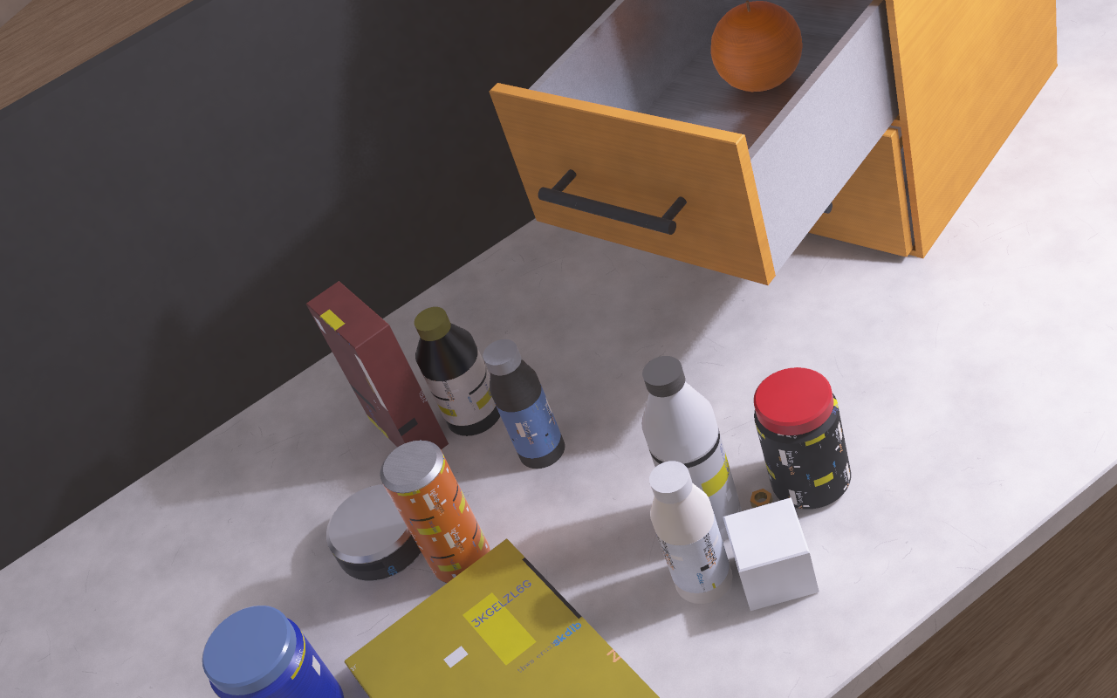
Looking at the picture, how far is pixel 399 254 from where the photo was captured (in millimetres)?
1565

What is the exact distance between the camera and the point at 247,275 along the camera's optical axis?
146.8cm

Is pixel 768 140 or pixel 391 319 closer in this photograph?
pixel 768 140

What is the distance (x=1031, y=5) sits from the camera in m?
1.33

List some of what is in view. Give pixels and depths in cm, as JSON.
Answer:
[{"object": "bottle", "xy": [455, 373], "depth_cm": 123.5}]

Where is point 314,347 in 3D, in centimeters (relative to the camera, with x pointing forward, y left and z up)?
(156.4, 27.5, 0.1)

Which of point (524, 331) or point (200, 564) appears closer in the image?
point (200, 564)

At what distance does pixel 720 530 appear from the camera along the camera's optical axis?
1122 millimetres

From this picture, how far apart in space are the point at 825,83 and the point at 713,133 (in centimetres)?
12.8

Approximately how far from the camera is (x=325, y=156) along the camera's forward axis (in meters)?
1.45

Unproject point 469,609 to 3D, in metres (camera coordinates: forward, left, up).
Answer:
(1.118, 0.072, -0.210)

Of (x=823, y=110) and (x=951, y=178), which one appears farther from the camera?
(x=951, y=178)

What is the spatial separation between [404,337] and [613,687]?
50.5cm

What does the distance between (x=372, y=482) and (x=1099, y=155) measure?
0.76 metres

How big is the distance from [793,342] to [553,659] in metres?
0.38

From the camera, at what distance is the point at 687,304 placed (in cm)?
133.7

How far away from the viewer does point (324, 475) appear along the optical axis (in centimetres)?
130.8

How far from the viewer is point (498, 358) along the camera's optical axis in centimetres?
116.1
